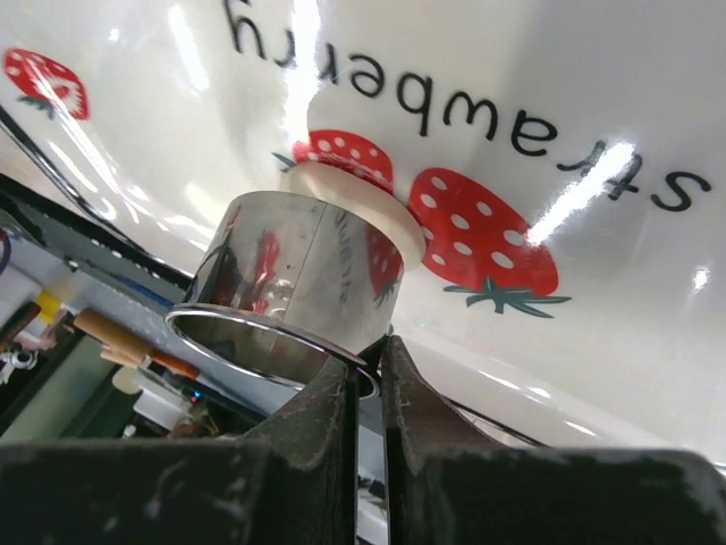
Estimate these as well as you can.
the spot at (55, 392) / the spot at (397, 202) distance (centimetres): 612.0
camera proximity the spot at (6, 105) vs the spot at (397, 202): spot at (397, 202)
dist the spot at (213, 151) to the spot at (111, 292) (centimetres): 40.2
